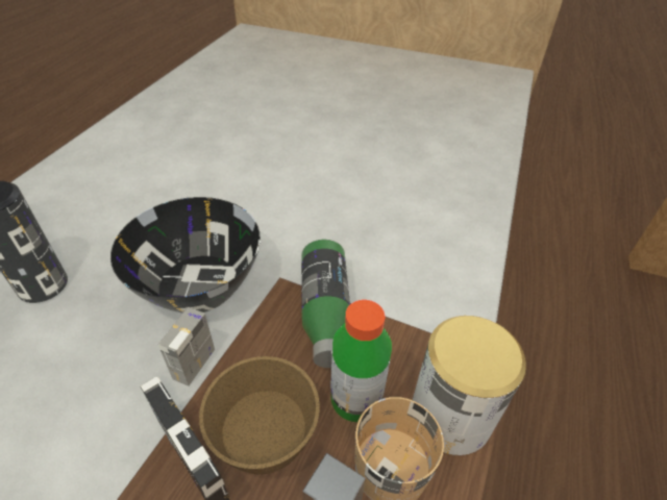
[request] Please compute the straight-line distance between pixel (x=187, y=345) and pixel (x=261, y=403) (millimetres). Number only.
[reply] 88
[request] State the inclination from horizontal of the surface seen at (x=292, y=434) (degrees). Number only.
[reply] 0
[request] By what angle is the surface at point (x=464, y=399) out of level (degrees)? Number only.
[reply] 90
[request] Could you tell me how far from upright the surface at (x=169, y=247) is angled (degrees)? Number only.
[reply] 31
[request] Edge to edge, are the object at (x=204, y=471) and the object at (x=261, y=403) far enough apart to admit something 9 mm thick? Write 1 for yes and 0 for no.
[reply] 0
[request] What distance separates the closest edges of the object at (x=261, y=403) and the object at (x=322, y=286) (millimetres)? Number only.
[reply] 24
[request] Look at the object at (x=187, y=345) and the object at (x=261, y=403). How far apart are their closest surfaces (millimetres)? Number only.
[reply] 37
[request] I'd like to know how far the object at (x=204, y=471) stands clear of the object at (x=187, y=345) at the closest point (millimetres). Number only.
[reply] 27
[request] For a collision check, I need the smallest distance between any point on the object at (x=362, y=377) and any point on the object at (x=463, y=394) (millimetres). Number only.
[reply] 27
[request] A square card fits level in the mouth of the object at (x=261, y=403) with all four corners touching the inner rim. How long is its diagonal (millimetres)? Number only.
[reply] 94
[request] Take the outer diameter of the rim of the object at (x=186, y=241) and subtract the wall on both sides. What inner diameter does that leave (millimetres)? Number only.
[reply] 152
